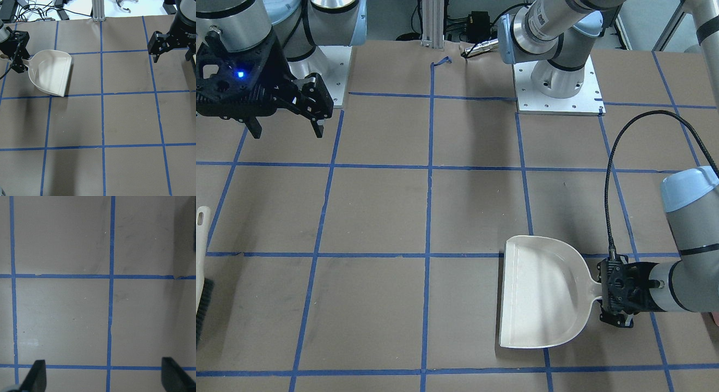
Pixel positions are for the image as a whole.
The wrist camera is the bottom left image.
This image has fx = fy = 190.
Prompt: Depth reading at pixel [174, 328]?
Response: 49 cm

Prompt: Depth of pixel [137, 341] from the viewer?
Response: 49 cm

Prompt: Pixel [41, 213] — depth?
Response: 45 cm

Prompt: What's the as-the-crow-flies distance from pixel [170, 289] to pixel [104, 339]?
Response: 21 cm

